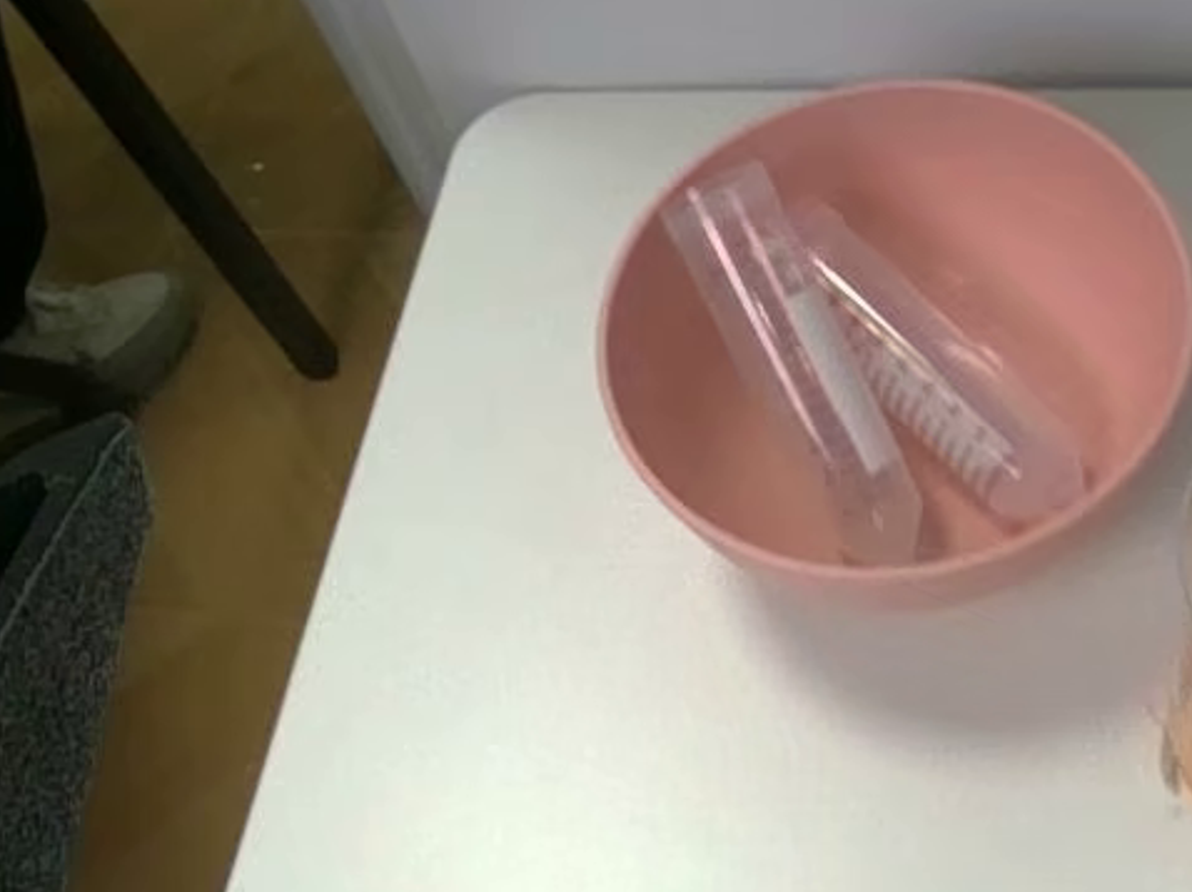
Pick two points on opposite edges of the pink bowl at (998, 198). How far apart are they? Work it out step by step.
Actual size ~ 14.8 cm
Edges: (682, 520), (1117, 150)
Apparent size = sqrt((1117 - 682)**2 + (520 - 150)**2) = 571 px
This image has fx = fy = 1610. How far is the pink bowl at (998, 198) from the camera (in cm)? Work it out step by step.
Distance from the camera = focal length * actual size / apparent size = 1610 * 14.8 / 571 = 41.7 cm
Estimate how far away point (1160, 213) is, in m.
0.40
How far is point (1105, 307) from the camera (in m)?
0.43
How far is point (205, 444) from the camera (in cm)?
151.0
